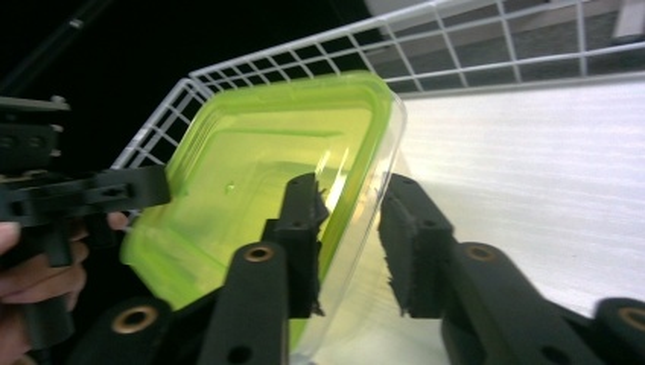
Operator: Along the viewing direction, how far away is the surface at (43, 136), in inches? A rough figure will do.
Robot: roughly 9 inches
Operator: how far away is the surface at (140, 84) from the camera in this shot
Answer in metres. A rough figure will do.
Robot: roughly 0.91 metres
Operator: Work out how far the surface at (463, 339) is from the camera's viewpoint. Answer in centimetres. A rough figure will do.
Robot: roughly 6 centimetres
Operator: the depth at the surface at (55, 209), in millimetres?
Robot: roughly 178 millimetres
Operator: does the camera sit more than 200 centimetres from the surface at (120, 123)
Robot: no
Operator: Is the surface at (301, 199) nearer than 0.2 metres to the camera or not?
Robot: yes
